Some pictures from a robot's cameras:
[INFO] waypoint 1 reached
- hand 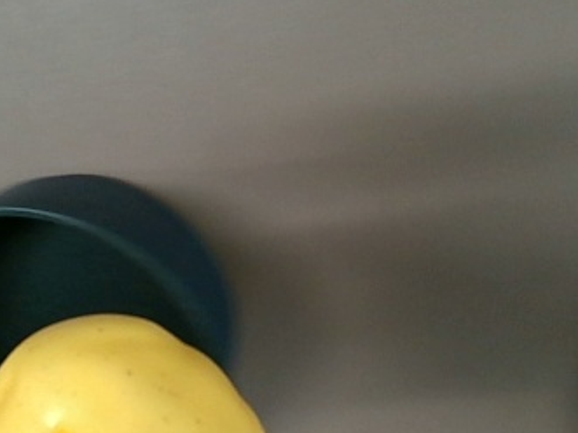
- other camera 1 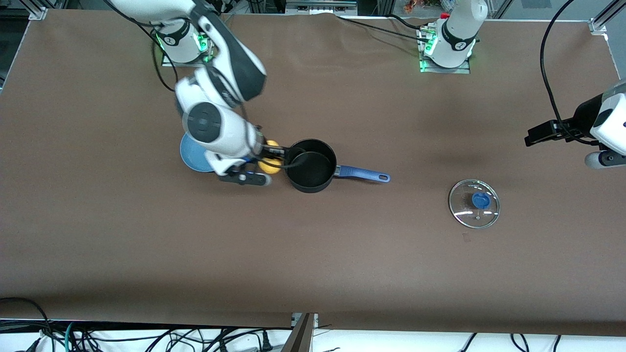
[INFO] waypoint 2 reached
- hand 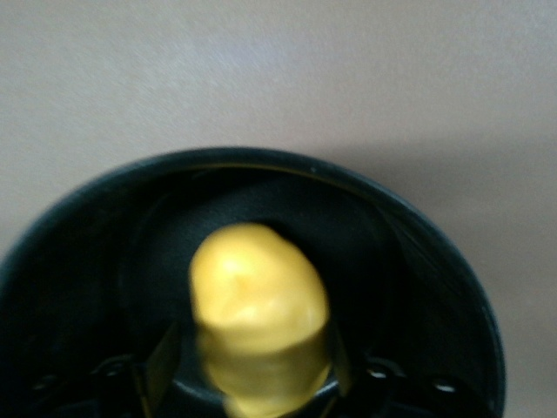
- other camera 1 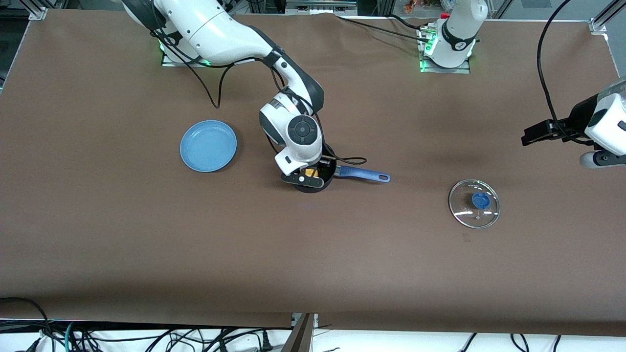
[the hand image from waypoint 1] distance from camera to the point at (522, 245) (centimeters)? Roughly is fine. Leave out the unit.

33

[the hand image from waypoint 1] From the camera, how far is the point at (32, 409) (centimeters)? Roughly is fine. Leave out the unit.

12

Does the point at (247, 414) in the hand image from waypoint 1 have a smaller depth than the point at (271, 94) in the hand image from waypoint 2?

Yes.

